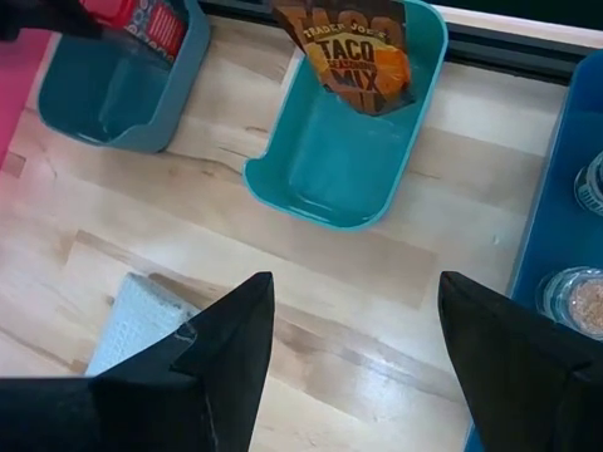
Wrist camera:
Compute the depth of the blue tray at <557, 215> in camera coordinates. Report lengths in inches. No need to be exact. Roughly 10 inches.
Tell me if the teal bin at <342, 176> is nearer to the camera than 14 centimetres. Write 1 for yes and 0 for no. 0
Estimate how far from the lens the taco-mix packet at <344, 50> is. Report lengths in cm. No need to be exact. Its depth is about 24 centimetres.
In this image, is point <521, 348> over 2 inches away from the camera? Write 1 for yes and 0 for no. 1
